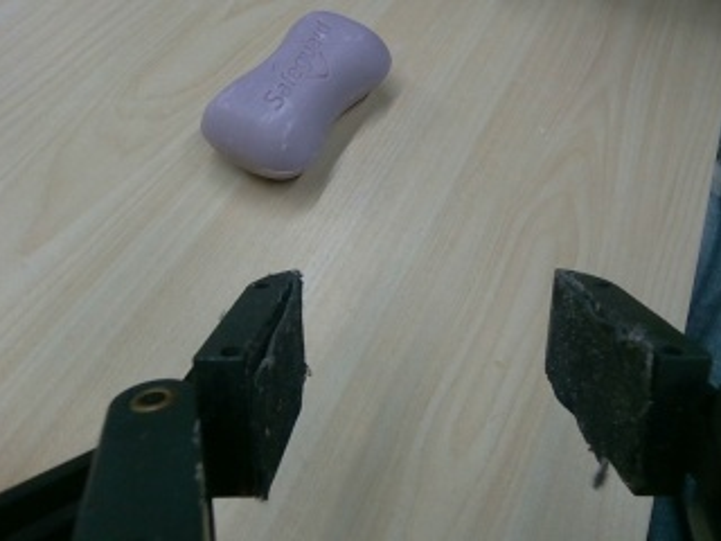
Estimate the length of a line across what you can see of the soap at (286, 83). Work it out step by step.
True size ≈ 3.9 cm
Edge pixels: (261, 62), (332, 122)
Size in the image = √((332 − 261)² + (122 − 62)²) = 93 px
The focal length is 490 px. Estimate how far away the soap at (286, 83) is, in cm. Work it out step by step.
Depth = focal length × true size ÷ size in the image = 490 × 3.9 ÷ 93 = 20.5 cm
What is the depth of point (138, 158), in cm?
21.4
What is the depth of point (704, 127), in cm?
26.0
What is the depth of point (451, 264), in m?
0.20
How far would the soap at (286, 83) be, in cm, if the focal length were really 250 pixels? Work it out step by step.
Depth = focal length × true size ÷ size in the image = 250 × 3.9 ÷ 93 = 10.5 cm
